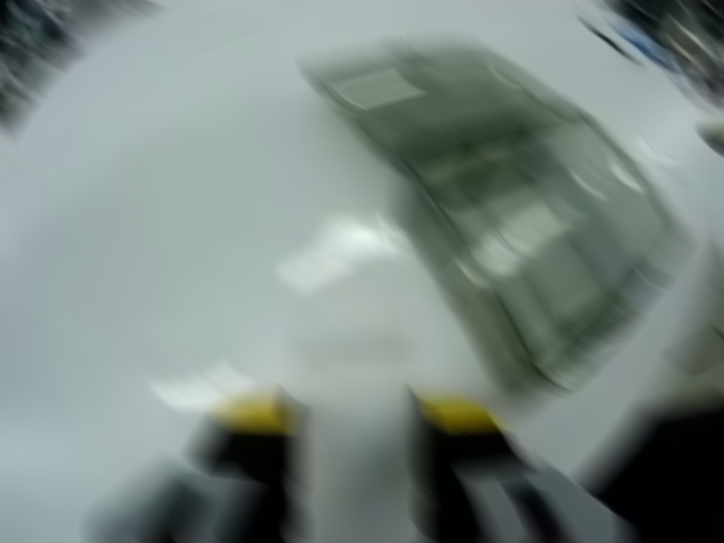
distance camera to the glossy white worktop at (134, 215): 18 cm
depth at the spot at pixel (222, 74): 24 cm
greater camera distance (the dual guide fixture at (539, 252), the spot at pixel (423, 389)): the dual guide fixture at (539, 252)
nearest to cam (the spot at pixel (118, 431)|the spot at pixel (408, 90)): the spot at pixel (118, 431)
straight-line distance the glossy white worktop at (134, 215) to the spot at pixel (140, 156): 7 cm
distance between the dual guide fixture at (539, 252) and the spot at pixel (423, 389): 11 cm
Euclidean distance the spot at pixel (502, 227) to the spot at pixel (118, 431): 26 cm
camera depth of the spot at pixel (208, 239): 17 cm
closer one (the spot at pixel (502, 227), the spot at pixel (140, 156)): the spot at pixel (502, 227)
